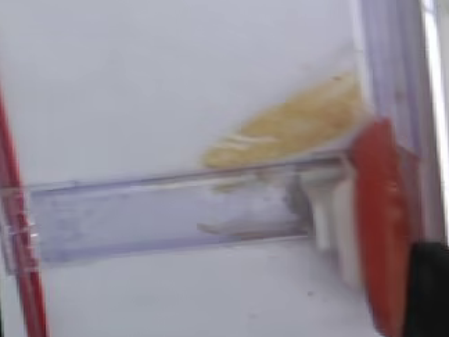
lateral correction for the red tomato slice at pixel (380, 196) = right
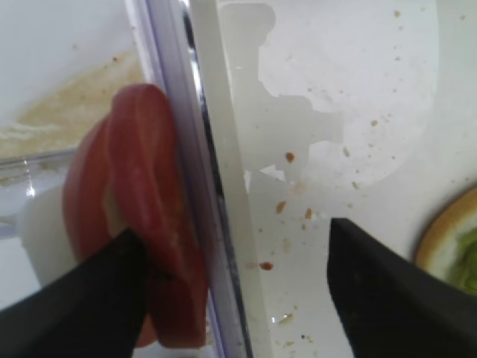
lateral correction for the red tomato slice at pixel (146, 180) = left
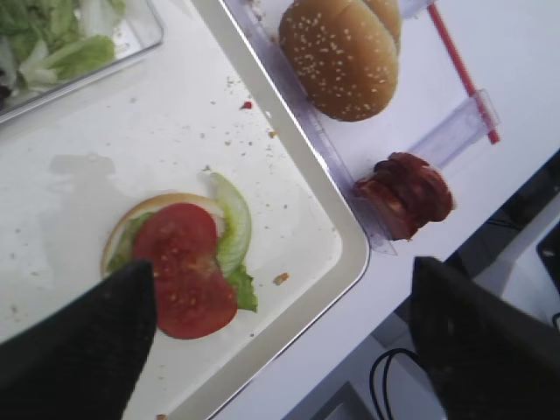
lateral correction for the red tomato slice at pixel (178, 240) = left
